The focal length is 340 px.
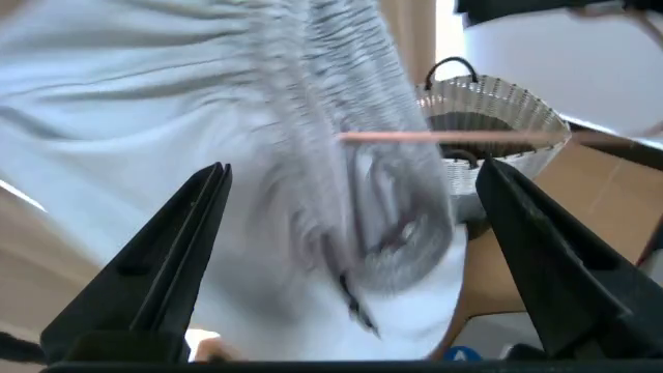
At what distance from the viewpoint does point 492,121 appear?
97.6cm

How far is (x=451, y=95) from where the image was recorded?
921 millimetres
